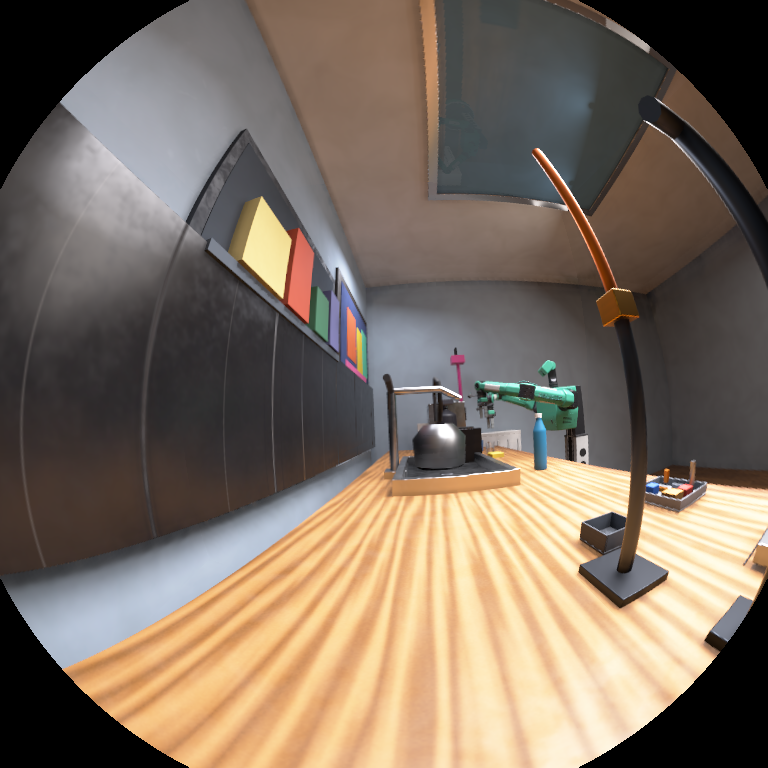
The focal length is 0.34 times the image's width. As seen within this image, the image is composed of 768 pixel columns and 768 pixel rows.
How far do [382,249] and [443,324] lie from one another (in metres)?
1.156

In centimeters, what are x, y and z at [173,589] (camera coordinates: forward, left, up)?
(30.5, 46.8, -45.7)

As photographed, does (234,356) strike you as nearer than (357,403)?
Yes

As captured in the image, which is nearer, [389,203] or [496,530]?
[496,530]

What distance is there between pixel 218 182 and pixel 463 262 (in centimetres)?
274.4

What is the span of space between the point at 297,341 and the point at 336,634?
99.0 centimetres

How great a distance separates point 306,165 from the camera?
1172mm

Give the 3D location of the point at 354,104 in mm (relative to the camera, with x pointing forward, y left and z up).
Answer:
(889, 176, 1669)

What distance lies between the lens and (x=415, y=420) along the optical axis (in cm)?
289.5

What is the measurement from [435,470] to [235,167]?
1.629 m

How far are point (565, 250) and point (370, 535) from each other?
331.5 centimetres

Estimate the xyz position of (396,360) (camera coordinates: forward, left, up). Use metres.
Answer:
(3.034, -0.147, 0.276)

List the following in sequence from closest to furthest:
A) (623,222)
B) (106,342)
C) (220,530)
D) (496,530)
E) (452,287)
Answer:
(106,342) < (496,530) < (220,530) < (623,222) < (452,287)

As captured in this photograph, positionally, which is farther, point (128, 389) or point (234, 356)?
point (234, 356)

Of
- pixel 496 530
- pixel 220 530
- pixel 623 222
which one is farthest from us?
pixel 623 222

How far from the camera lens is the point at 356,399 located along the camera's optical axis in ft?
6.710

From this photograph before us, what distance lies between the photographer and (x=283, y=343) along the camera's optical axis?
2.938 feet

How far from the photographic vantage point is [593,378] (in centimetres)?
266.7

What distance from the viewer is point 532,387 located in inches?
51.90

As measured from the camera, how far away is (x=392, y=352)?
120.31 inches

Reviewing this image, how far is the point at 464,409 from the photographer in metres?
2.240

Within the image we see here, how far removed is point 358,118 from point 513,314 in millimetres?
2764

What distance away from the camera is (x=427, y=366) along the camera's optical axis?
9.766 feet
